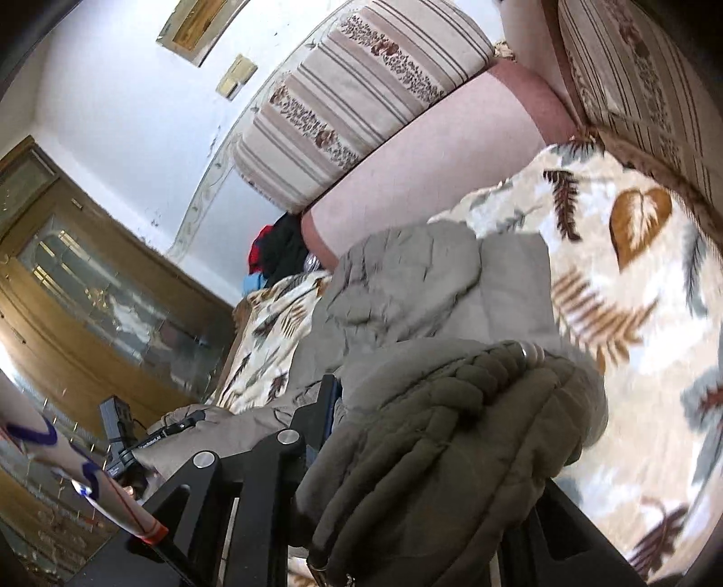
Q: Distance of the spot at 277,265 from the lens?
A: Roughly 39.2 inches from the viewpoint.
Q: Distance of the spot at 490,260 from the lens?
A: Roughly 11.3 inches from the viewpoint.
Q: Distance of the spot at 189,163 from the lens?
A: Roughly 35.4 inches from the viewpoint.
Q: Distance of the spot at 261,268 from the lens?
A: Roughly 44.7 inches from the viewpoint.
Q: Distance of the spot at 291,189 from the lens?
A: Roughly 28.0 inches from the viewpoint.
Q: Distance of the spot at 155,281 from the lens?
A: Roughly 46.9 inches from the viewpoint.
